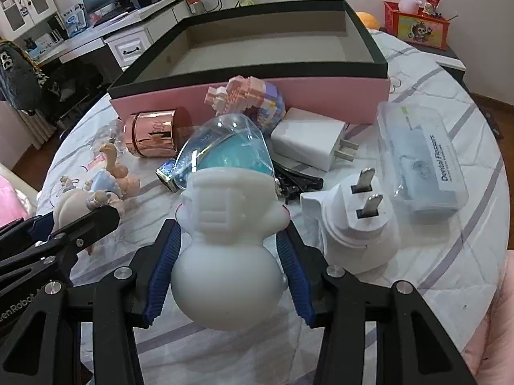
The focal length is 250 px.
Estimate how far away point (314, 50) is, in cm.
29.4
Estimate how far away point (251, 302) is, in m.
0.08
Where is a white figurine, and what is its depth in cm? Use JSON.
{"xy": [228, 282], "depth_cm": 8.0}
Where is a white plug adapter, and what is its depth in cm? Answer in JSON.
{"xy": [356, 219], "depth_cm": 9.4}
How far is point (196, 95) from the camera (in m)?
0.22
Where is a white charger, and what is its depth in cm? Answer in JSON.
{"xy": [305, 137], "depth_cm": 17.5}
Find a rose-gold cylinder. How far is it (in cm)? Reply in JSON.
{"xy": [156, 133], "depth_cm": 20.5}
